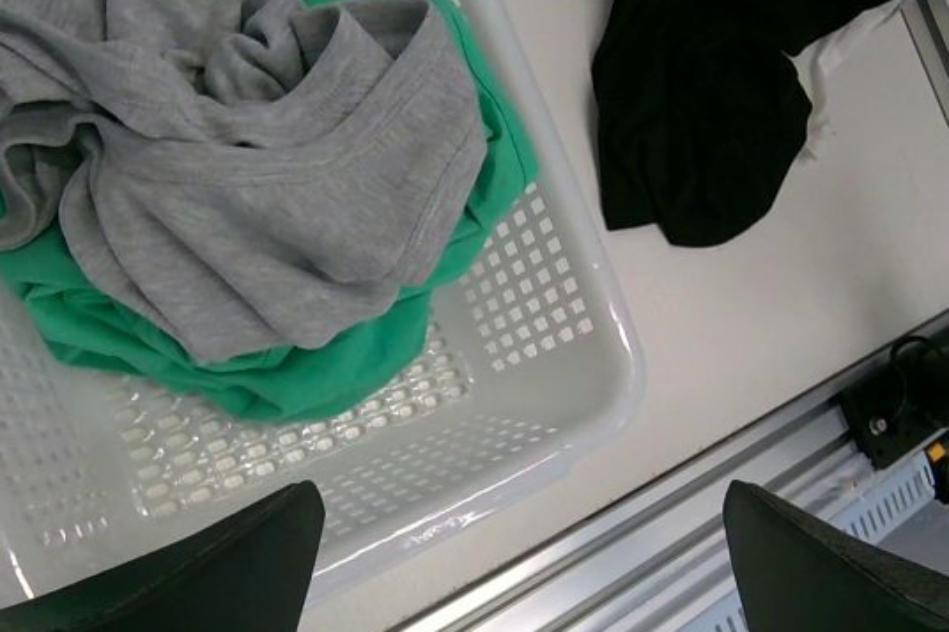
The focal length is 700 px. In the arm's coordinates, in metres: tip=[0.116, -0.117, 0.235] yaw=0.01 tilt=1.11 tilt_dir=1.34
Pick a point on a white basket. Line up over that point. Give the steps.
White basket: at (89, 470)
Spot straight below the gripper: (367, 508)
Error right in the image ≈ -0.106 m
Error up in the image ≈ 0.016 m
Image right, in the arm's axes = (cos(yaw), sin(yaw)) = (cos(0.01), sin(0.01)) = (1.000, 0.010)
Image up, in the arm's axes = (-sin(yaw), cos(yaw)) = (-0.010, 1.000)
Move = error right * image right + error up * image up = -0.106 * (1.000, 0.010) + 0.016 * (-0.010, 1.000) = (-0.106, 0.015) m
New position = tip + move = (0.116, -0.117) + (-0.106, 0.015) = (0.010, -0.102) m
Distance to move = sqrt((-0.106)^2 + 0.015^2) = 0.107 m
Lined up before the move (within 0.02 m)? 0.107 >= 0.02, so no
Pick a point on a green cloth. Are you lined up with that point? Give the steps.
Green cloth: at (285, 383)
Spot straight below the gripper: (367, 508)
Error right in the image ≈ -0.029 m
Error up in the image ≈ 0.057 m
Image right, in the arm's axes = (cos(yaw), sin(yaw)) = (cos(0.01), sin(0.01)) = (1.000, 0.010)
Image up, in the arm's axes = (-sin(yaw), cos(yaw)) = (-0.010, 1.000)
Move = error right * image right + error up * image up = -0.029 * (1.000, 0.010) + 0.057 * (-0.010, 1.000) = (-0.030, 0.057) m
New position = tip + move = (0.116, -0.117) + (-0.030, 0.057) = (0.086, -0.060) m
Distance to move = sqrt((-0.030)^2 + 0.057^2) = 0.064 m
Lined up (within 0.02 m)? 0.064 >= 0.02, so no
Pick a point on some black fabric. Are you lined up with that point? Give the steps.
Black fabric: at (703, 100)
Spot straight below the gripper: (367, 508)
Error right in the image ≈ 0.243 m
Error up in the image ≈ 0.292 m
Image right, in the arm's axes = (cos(yaw), sin(yaw)) = (cos(0.01), sin(0.01)) = (1.000, 0.010)
Image up, in the arm's axes = (-sin(yaw), cos(yaw)) = (-0.010, 1.000)
Move = error right * image right + error up * image up = 0.243 * (1.000, 0.010) + 0.292 * (-0.010, 1.000) = (0.240, 0.294) m
New position = tip + move = (0.116, -0.117) + (0.240, 0.294) = (0.356, 0.177) m
Distance to move = sqrt(0.240^2 + 0.294^2) = 0.380 m
Lined up (within 0.02 m)? 0.380 >= 0.02, so no
